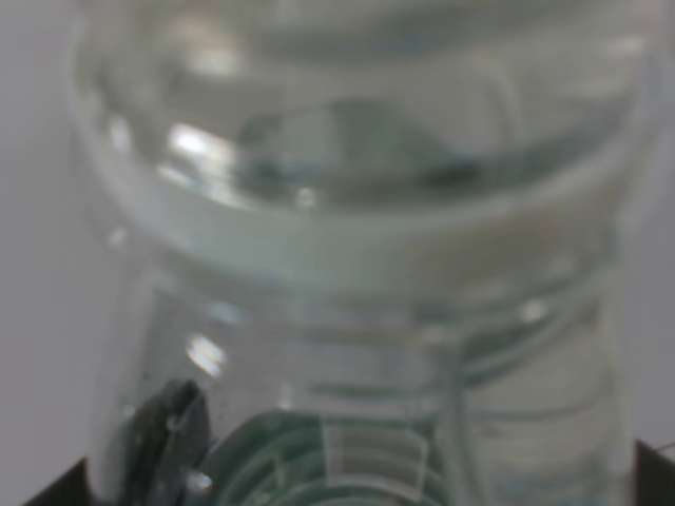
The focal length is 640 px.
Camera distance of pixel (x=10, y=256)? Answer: 0.29 meters
